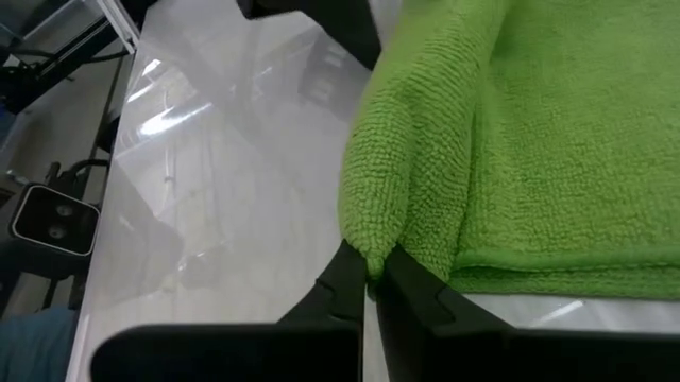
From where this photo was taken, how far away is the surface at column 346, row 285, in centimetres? About 7.2 centimetres
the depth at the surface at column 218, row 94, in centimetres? About 26.6 centimetres
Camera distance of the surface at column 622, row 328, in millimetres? About 93 millimetres
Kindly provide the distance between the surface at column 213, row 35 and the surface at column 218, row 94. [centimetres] About 11.5 centimetres
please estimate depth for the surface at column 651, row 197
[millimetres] About 100 millimetres
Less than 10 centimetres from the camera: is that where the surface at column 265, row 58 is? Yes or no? No
